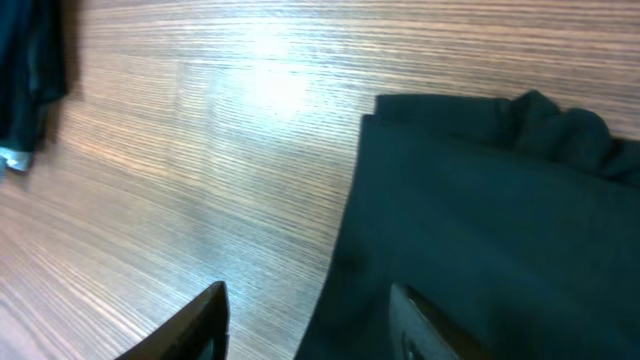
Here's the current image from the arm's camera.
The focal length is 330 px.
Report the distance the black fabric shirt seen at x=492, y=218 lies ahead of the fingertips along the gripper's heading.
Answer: 6.4 centimeters
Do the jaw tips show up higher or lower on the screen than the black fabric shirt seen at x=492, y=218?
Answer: lower
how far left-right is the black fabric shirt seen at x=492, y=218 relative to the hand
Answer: 8.5 centimeters to the right
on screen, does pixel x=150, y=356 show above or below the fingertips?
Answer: below
